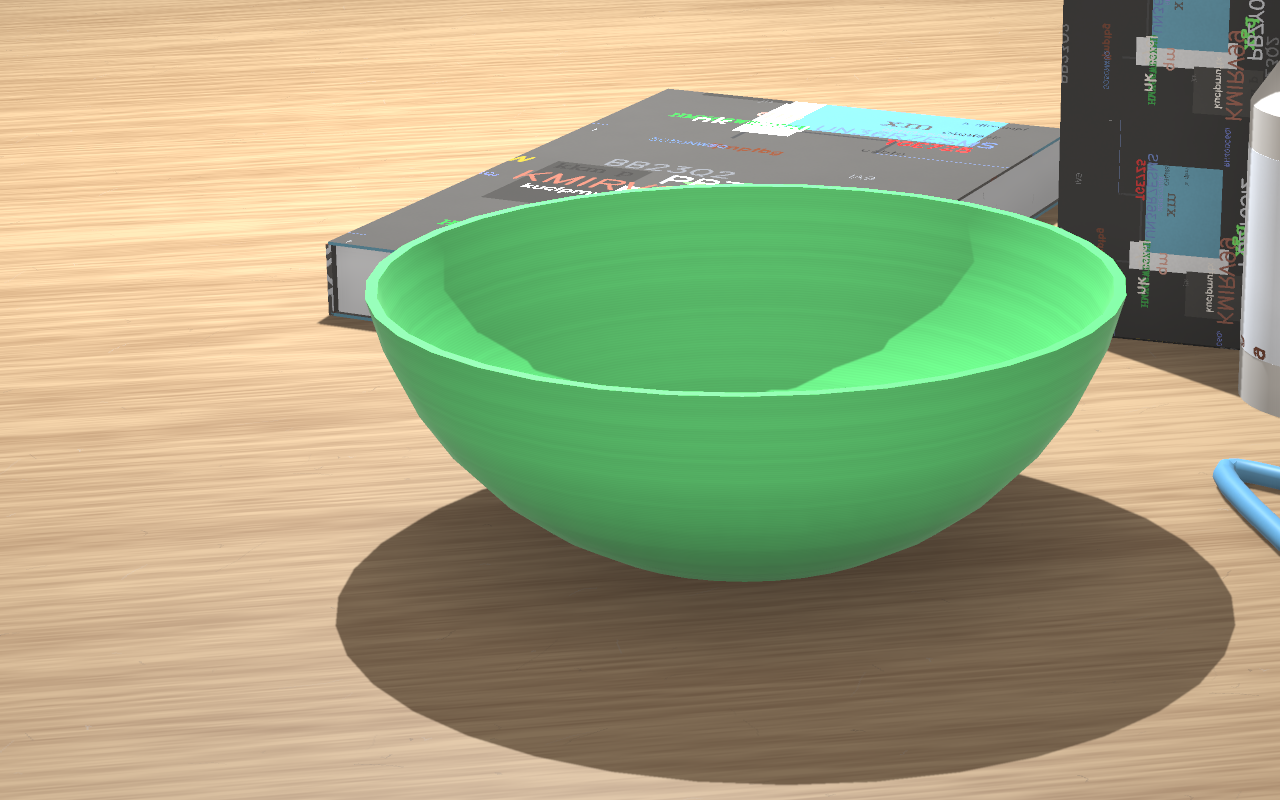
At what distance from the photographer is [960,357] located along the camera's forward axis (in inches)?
35.34

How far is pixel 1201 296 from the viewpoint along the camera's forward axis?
996mm

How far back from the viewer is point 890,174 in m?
1.11

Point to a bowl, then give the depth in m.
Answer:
(746, 329), 0.925 m

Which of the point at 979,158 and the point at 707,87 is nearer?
the point at 979,158

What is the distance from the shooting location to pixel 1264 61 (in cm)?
96.7

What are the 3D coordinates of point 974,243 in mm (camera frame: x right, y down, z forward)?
(91, -43, 904)

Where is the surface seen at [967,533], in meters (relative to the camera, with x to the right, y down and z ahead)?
(0.084, 0.034, 0.852)

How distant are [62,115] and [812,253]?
1.582 feet

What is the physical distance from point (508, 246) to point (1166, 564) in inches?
7.99

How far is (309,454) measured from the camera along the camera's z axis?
0.92 meters

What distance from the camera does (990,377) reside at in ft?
2.52

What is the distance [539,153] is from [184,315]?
15.6cm

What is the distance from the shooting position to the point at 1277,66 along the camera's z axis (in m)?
0.93

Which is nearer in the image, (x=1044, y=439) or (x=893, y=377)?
(x=1044, y=439)

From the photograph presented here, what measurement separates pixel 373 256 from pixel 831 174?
168 millimetres

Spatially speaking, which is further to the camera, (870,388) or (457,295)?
(457,295)

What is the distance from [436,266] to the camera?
34.78 inches
